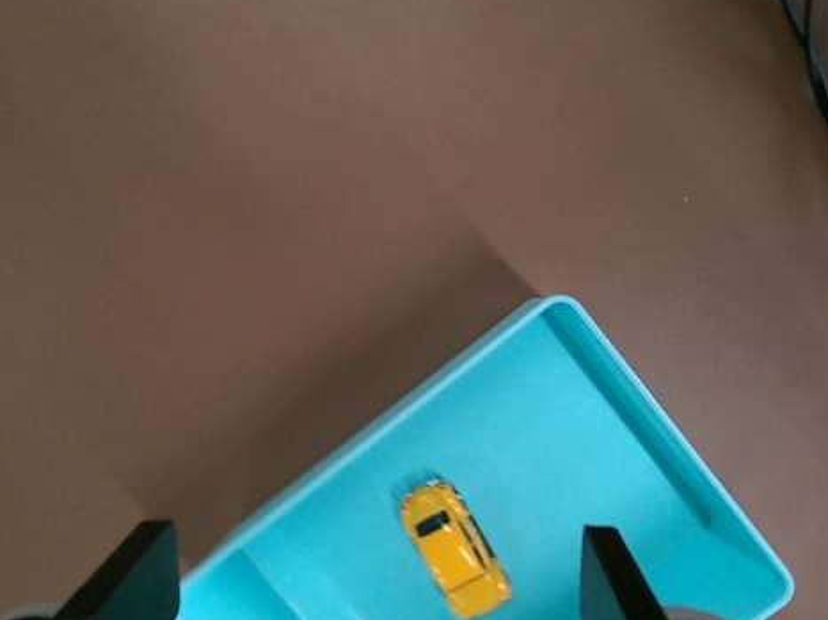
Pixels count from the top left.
Express, in the camera's frame, the shift needed to bring the yellow beetle car located at (464, 564) to the location of the turquoise bin located at (317, 612): left/right, up/down, forward/back. In centimeters, please. Answer: 11.2 left, 5.5 down, 4.2 forward
Is the yellow beetle car located at (464, 564) too wide for a 2 centimetres grip? Reply YES or NO. Answer: YES
